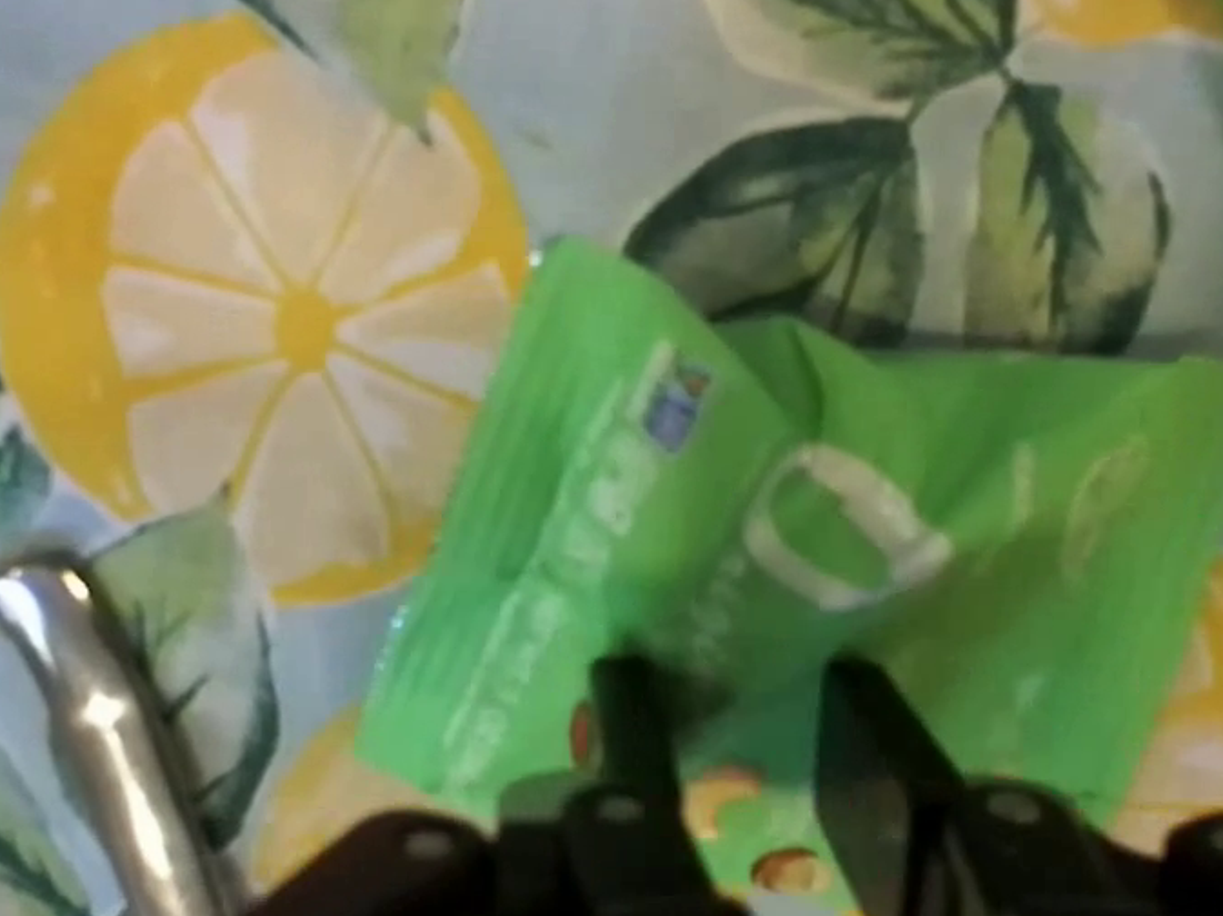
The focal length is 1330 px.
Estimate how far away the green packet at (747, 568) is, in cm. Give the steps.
True span ≈ 8.8 cm
Edge pixels: (446, 512), (1182, 649)
Apparent span = √((1182 − 446)² + (649 − 512)²) = 749 px
Distance = focal length × true span ÷ apparent span = 1330 × 8.8 ÷ 749 = 15.6 cm
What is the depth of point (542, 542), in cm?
15.6
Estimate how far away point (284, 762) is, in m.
0.199
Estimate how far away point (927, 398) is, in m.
0.153
